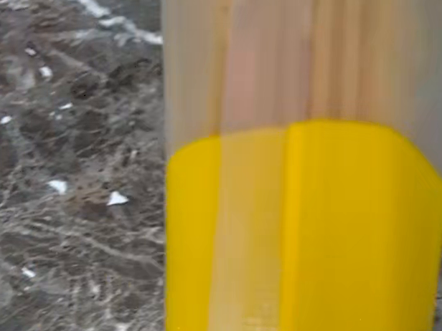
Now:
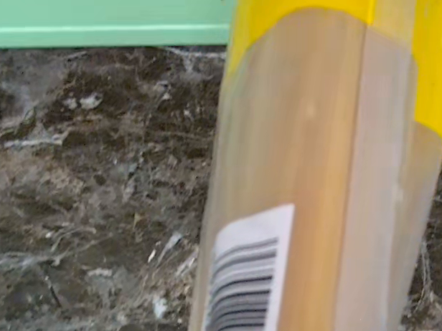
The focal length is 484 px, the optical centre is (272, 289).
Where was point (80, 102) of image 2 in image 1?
out of view
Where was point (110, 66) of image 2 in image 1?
out of view
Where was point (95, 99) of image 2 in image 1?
out of view
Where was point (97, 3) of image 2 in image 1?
out of view
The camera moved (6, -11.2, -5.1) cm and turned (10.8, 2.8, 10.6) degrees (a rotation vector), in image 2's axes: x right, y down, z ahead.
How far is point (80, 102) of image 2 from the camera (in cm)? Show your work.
In image 1: out of view, so can't triangulate
Depth by eye ≈ 36.5 cm
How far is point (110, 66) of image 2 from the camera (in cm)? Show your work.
In image 1: out of view, so can't triangulate
Depth by eye ≈ 37.5 cm
